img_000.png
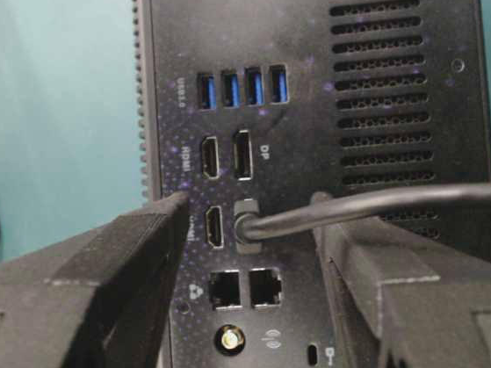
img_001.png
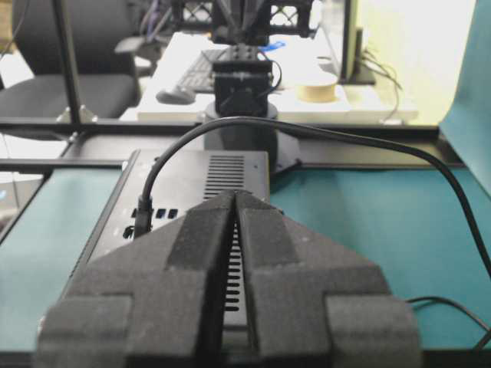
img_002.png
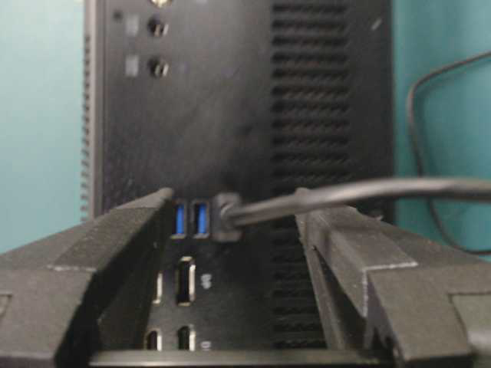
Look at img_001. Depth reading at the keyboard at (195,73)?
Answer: About 1247 millimetres from the camera.
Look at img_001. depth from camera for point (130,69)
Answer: That's 2006 millimetres.
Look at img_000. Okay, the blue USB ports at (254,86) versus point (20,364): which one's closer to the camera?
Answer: It looks like point (20,364) is nearer.
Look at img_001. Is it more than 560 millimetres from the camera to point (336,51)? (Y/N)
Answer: Y
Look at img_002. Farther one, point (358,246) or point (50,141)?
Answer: Point (50,141) is the farther one.
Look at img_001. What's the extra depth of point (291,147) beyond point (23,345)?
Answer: Depth difference is 362 millimetres.
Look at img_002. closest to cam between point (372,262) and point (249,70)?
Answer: Should be point (372,262).
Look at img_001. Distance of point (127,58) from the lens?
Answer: Looks like 1986 millimetres.
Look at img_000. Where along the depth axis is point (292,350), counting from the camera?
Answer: Approximately 187 millimetres.
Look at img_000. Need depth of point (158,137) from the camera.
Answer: 198 millimetres.
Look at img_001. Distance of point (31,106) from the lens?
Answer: Maybe 1706 millimetres.
